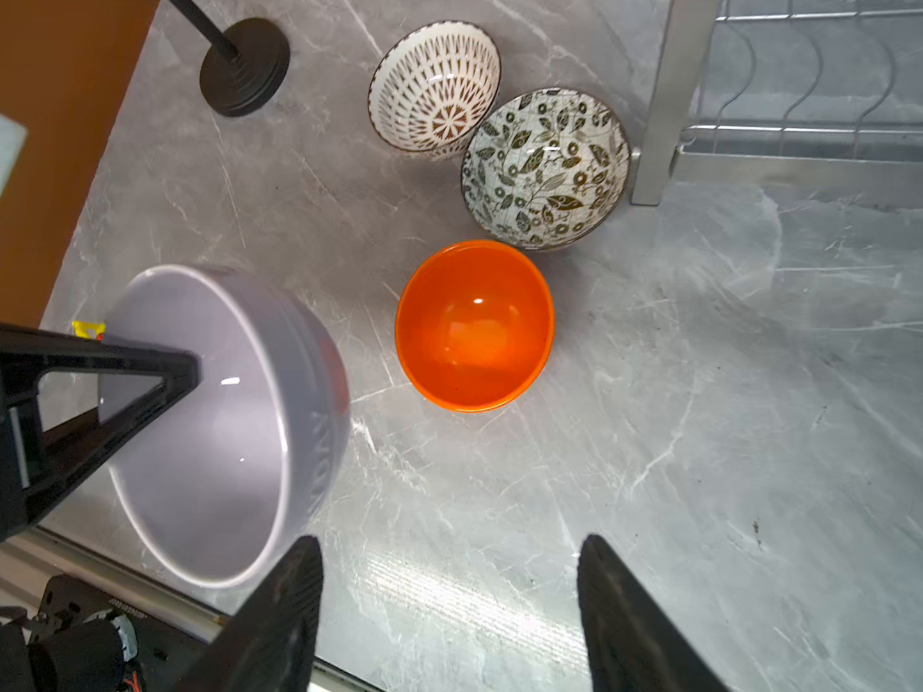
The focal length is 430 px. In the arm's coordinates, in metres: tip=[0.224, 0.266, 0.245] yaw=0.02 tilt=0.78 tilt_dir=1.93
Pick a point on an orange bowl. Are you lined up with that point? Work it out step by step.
Orange bowl: pixel (473, 325)
Spot straight below the gripper: (553, 479)
Error right in the picture: about -0.053 m
Error up in the picture: about 0.104 m
Picture right, in the arm's axes = (cos(yaw), sin(yaw)) = (cos(0.02), sin(0.02)) = (1.000, 0.020)
Picture up, in the arm's axes = (-sin(yaw), cos(yaw)) = (-0.020, 1.000)
Move = error right * picture right + error up * picture up = -0.053 * (1.000, 0.020) + 0.104 * (-0.020, 1.000) = (-0.055, 0.103) m
Target = tip + move = (0.224, 0.266) + (-0.055, 0.103) = (0.169, 0.369) m
Length of the move = sqrt((-0.055)^2 + 0.103^2) = 0.117 m
Lined up (within 0.02 m)? 0.117 >= 0.02, so no
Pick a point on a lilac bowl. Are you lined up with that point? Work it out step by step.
Lilac bowl: pixel (220, 431)
Spot straight below the gripper: (553, 479)
Error right in the picture: about -0.144 m
Error up in the picture: about 0.028 m
Picture right, in the arm's axes = (cos(yaw), sin(yaw)) = (cos(0.02), sin(0.02)) = (1.000, 0.020)
Picture up, in the arm's axes = (-sin(yaw), cos(yaw)) = (-0.020, 1.000)
Move = error right * picture right + error up * picture up = -0.144 * (1.000, 0.020) + 0.028 * (-0.020, 1.000) = (-0.145, 0.025) m
Target = tip + move = (0.224, 0.266) + (-0.145, 0.025) = (0.079, 0.291) m
Length of the move = sqrt((-0.145)^2 + 0.025^2) = 0.147 m
Lined up (within 0.02 m)? 0.147 >= 0.02, so no
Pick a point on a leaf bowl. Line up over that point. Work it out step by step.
Leaf bowl: pixel (544, 169)
Spot straight below the gripper: (553, 479)
Error right in the picture: about 0.005 m (measured in the arm's xy plane; from this camera angle, the point appears left of the landing spot)
Error up in the picture: about 0.223 m
Picture right, in the arm's axes = (cos(yaw), sin(yaw)) = (cos(0.02), sin(0.02)) = (1.000, 0.020)
Picture up, in the arm's axes = (-sin(yaw), cos(yaw)) = (-0.020, 1.000)
Move = error right * picture right + error up * picture up = 0.005 * (1.000, 0.020) + 0.223 * (-0.020, 1.000) = (0.001, 0.223) m
Target = tip + move = (0.224, 0.266) + (0.001, 0.223) = (0.225, 0.489) m
Length of the move = sqrt(0.001^2 + 0.223^2) = 0.223 m
Lined up to begin with (within 0.02 m)? 0.223 >= 0.02, so no
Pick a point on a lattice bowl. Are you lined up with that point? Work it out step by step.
Lattice bowl: pixel (433, 89)
Spot straight below the gripper: (553, 479)
Error right in the picture: about -0.088 m
Error up in the picture: about 0.311 m
Picture right, in the arm's axes = (cos(yaw), sin(yaw)) = (cos(0.02), sin(0.02)) = (1.000, 0.020)
Picture up, in the arm's axes = (-sin(yaw), cos(yaw)) = (-0.020, 1.000)
Move = error right * picture right + error up * picture up = -0.088 * (1.000, 0.020) + 0.311 * (-0.020, 1.000) = (-0.094, 0.309) m
Target = tip + move = (0.224, 0.266) + (-0.094, 0.309) = (0.130, 0.575) m
Length of the move = sqrt((-0.094)^2 + 0.309^2) = 0.323 m
Lined up (within 0.02 m)? 0.323 >= 0.02, so no
